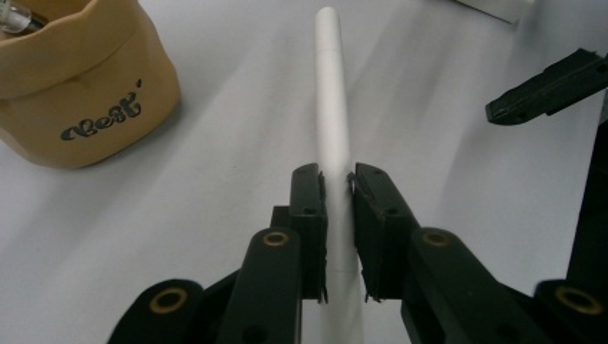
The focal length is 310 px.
* **Euclidean the pen near <333, 121>–the point at <552, 60> (millimetres):** 204
* **Euclidean the point at <146, 138>–the point at <278, 109> (millimetres):** 73
* **Euclidean the point at <488, 232>–the point at <334, 268> (millimetres):** 126
* **Euclidean the point at <463, 111>–the point at <290, 261> (millimetres):** 172
* **the point at <463, 111> camera depth (millimetres):** 191
* **depth at the point at <334, 268> (millimetres):** 81
* **depth at the pen near <333, 121> (millimetres):** 97
